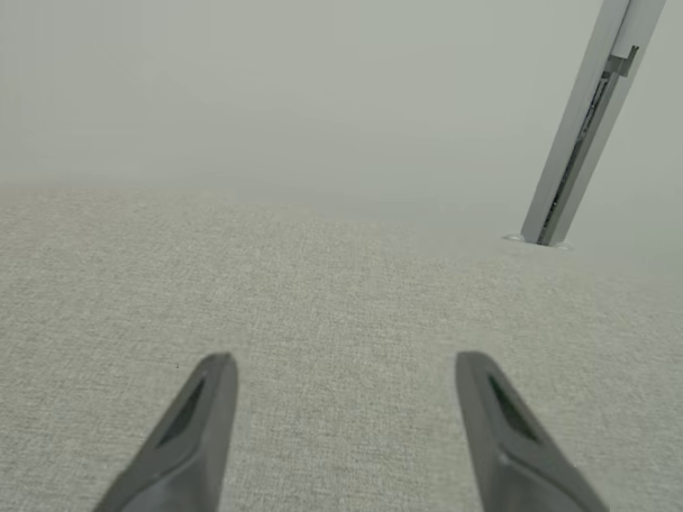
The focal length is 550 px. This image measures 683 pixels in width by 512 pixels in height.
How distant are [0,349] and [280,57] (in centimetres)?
56.4

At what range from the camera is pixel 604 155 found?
74.7 centimetres

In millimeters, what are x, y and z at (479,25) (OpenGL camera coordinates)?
(165, 275, -692)

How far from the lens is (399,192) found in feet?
2.586

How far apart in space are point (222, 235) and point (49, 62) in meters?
0.530

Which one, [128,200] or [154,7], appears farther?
[154,7]

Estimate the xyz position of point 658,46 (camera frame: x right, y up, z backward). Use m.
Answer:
(0.386, 0.255, -0.686)

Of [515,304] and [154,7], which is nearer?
[515,304]

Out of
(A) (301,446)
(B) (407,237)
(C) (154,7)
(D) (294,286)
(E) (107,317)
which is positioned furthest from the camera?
(C) (154,7)

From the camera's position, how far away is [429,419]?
0.766ft

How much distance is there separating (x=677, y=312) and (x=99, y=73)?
721mm

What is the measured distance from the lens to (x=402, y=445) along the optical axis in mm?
218

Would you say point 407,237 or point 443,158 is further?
point 443,158

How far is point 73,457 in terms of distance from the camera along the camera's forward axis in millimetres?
197

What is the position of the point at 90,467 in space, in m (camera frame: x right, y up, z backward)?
(-0.091, -0.077, -0.193)

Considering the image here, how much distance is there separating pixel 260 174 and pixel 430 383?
23.04 inches

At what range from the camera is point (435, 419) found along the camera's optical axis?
0.767ft

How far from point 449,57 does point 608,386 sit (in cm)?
53.7

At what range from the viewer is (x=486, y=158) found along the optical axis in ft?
2.491

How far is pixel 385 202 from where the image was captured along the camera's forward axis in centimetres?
79.3

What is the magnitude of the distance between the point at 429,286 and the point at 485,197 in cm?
47.3

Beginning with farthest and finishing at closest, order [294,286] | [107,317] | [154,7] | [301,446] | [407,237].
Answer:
[154,7] → [407,237] → [294,286] → [107,317] → [301,446]

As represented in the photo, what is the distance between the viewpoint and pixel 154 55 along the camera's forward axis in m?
0.737
